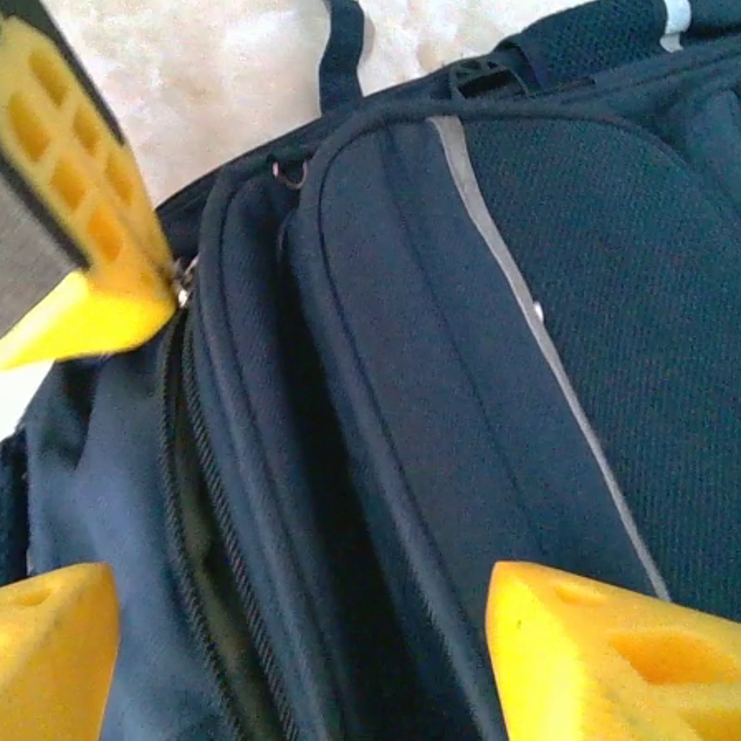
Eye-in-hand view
(1) In a right-to-left scan of the image, is the bag seen at 503,315 met after or before the midpoint?
Solution: Before.
(2) A hand reaching in from which edge of the photo is more likely to knock the bag seen at 503,315, left or right?
Solution: Right.
